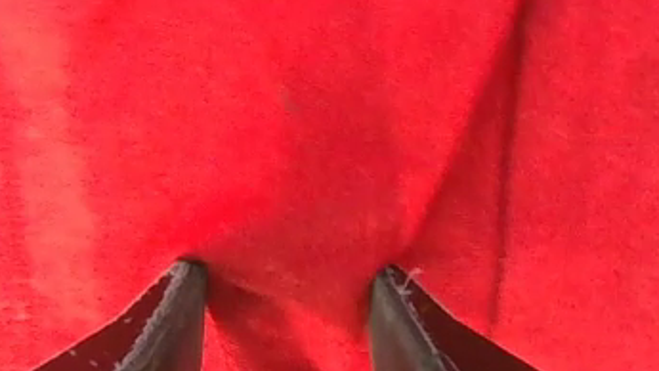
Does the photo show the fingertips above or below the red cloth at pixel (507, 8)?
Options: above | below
below
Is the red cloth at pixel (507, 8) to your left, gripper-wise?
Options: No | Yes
No
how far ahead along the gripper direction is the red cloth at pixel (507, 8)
0.9 in
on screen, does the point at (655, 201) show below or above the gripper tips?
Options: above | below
above
